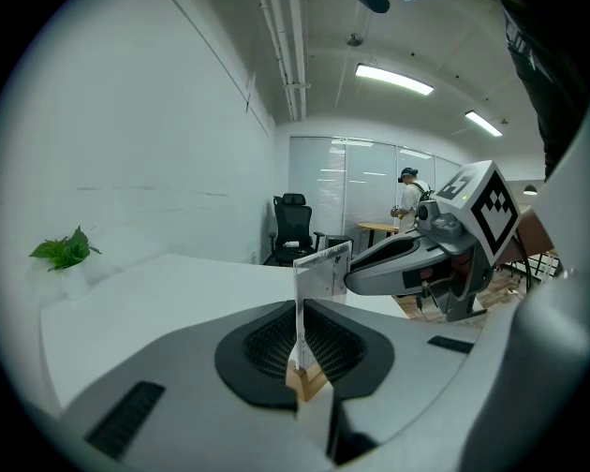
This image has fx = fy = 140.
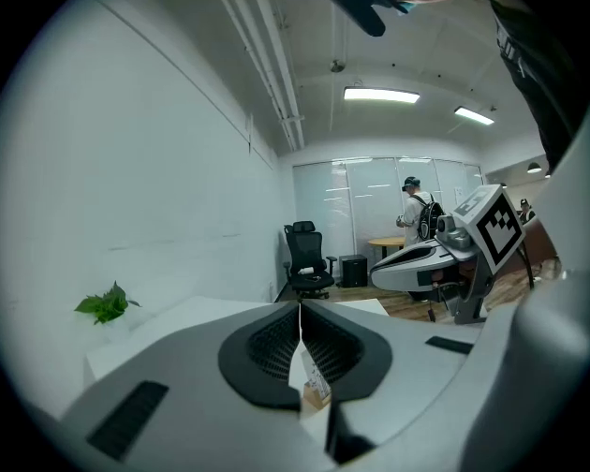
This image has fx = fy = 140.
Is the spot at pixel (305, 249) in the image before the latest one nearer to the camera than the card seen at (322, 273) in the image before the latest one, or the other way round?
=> card seen at (322, 273) in the image before the latest one
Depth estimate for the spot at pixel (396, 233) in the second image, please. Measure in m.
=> 2.19
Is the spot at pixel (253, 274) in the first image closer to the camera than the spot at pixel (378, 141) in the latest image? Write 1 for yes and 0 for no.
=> 1
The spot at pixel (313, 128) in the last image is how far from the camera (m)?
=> 2.23
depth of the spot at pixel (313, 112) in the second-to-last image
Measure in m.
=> 1.95
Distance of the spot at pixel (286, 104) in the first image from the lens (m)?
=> 1.94
